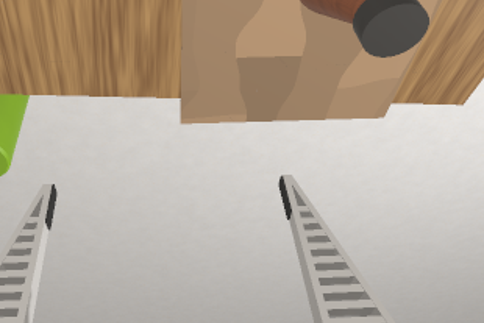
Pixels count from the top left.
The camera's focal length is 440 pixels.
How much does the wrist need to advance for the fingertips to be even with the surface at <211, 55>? The surface at <211, 55> is 285 millimetres ahead.
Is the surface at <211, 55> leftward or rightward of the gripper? From what I can see, right.
